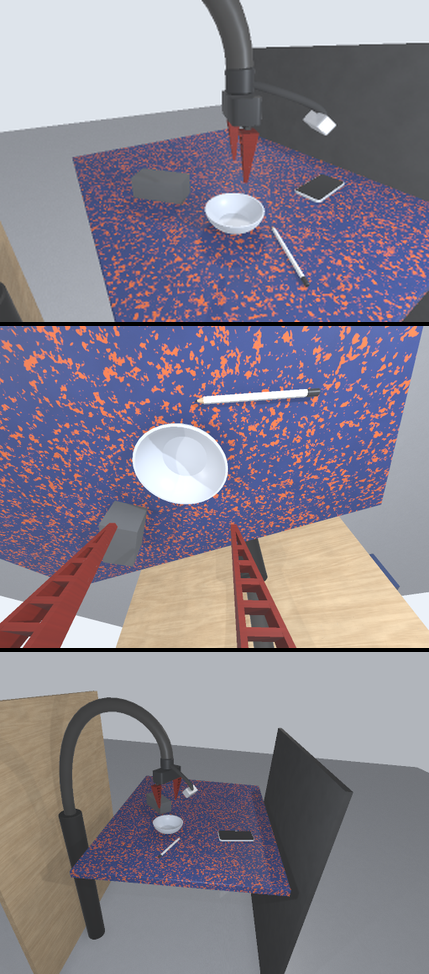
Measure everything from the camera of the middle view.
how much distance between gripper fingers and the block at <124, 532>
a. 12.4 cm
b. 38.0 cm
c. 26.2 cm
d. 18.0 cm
d
